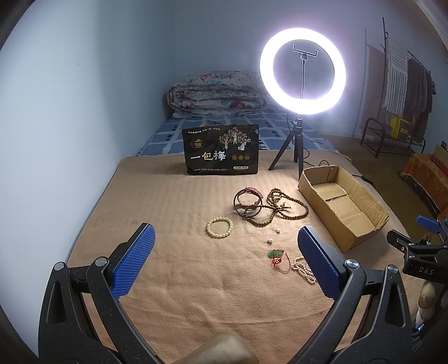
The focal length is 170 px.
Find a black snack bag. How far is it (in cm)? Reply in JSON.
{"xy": [215, 149], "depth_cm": 54.9}
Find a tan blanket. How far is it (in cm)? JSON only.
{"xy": [198, 286], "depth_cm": 27.3}
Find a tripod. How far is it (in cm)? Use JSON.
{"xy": [297, 125], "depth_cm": 48.7}
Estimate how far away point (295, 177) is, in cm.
55.3
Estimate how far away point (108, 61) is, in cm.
43.0
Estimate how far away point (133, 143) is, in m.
0.727
